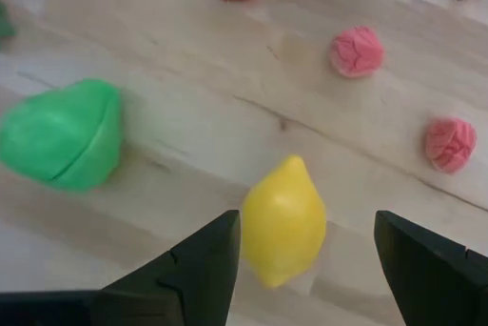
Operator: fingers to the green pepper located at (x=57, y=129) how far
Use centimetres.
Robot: About 12.6 cm.
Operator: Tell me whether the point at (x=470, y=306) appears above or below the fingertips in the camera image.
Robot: Below.
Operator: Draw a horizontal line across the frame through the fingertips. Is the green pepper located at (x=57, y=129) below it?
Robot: No.
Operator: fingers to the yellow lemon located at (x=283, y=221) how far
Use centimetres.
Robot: About 3.3 cm.
